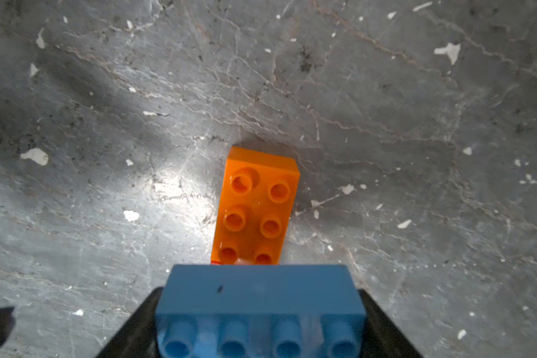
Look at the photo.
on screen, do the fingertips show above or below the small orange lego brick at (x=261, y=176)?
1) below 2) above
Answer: 1
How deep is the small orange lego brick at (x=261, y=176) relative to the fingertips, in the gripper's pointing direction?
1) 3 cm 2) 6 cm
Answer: 1
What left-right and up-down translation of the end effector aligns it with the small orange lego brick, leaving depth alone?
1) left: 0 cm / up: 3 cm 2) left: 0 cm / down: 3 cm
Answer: 1
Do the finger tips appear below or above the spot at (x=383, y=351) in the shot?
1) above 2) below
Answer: 1
